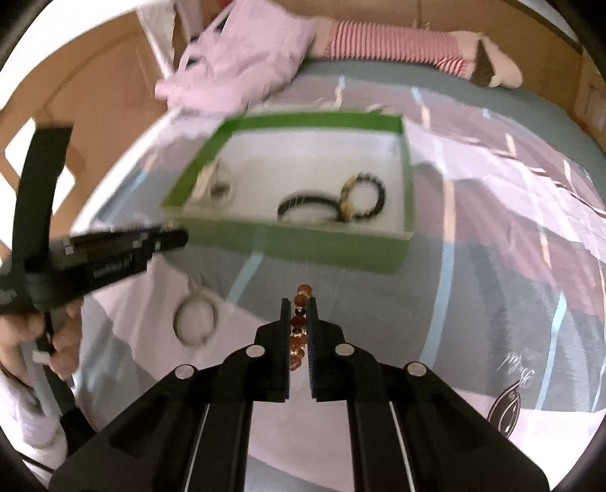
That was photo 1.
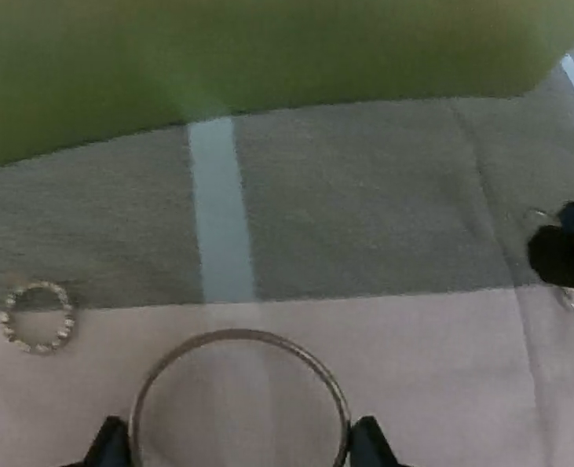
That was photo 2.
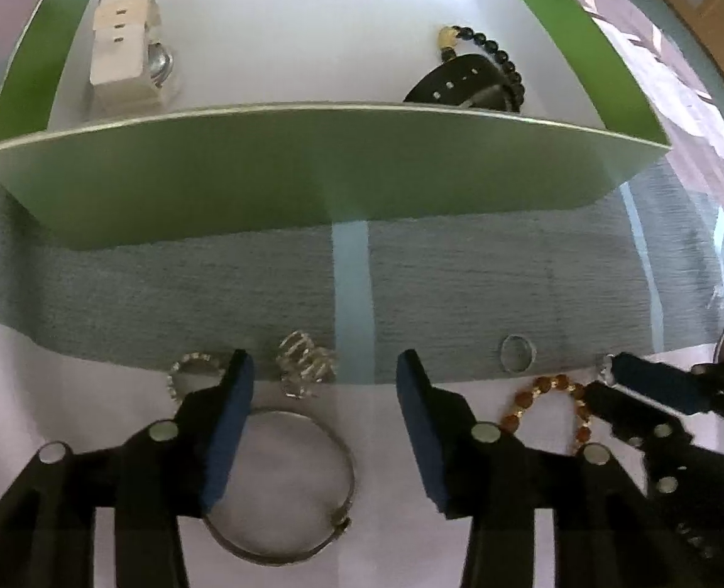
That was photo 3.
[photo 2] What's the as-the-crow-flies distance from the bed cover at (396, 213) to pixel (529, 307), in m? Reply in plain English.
Straight line: 0.064 meters.
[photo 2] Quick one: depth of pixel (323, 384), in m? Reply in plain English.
I'd estimate 0.137 meters.
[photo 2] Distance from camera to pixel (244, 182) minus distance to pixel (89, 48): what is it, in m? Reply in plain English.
Pixel (244, 182) sits 0.047 meters further back.
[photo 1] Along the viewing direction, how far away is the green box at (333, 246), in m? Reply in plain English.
Roughly 0.206 meters from the viewpoint.
